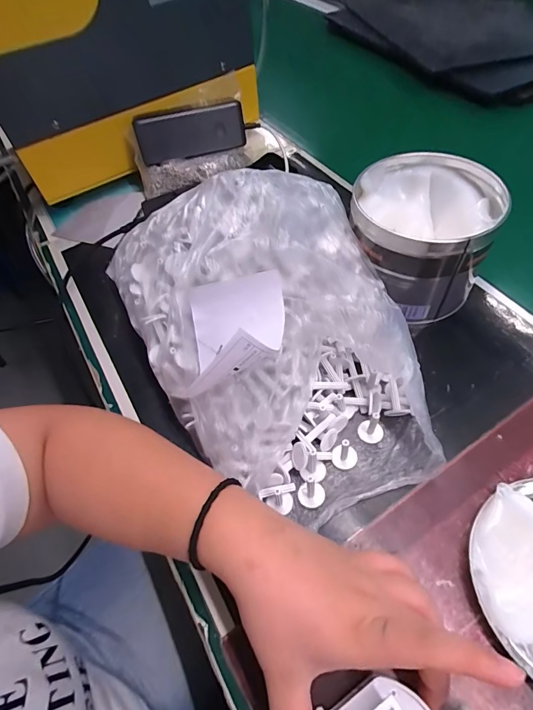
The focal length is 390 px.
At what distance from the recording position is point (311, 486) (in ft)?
0.98

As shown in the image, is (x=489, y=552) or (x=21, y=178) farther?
(x=21, y=178)

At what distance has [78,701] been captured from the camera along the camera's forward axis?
0.24m

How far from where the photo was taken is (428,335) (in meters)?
0.37

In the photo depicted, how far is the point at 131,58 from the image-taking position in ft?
1.69

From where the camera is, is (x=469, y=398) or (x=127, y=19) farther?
(x=127, y=19)

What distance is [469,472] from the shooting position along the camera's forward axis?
296 millimetres

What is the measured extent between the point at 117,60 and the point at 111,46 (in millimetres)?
33

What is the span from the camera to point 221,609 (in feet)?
0.85

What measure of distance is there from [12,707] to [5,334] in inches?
50.85

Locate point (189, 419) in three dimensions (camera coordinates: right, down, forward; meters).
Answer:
(-0.064, 0.054, 0.323)

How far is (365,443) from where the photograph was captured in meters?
0.32

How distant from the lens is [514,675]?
0.17 metres

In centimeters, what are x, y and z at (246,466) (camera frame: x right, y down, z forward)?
(-1.5, 8.5, 29.6)

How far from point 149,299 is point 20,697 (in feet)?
0.86

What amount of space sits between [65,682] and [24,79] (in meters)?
0.74

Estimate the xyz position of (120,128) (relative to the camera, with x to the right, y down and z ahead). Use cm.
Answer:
(-18.2, -28.3, 48.4)

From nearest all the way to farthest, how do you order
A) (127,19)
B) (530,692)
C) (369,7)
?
(530,692) < (127,19) < (369,7)

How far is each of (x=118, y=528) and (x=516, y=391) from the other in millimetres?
333

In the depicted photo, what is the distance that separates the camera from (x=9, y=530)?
25.6 cm

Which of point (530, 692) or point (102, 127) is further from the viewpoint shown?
point (102, 127)

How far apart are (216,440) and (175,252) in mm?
157

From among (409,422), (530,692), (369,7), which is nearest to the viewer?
(530,692)
